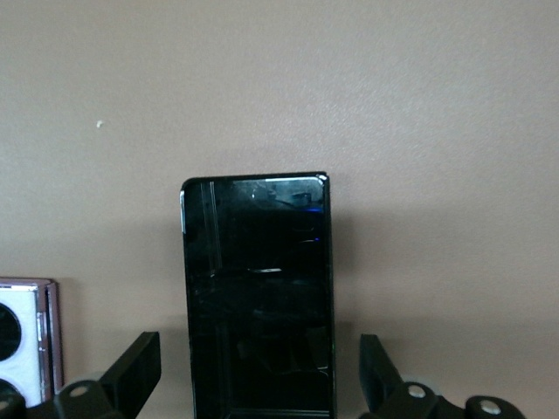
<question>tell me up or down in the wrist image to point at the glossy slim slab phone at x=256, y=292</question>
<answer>Up.</answer>
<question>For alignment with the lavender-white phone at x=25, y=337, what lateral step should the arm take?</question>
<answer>Left 0.120 m.</answer>
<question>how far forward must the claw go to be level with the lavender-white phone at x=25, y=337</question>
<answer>0.006 m.</answer>
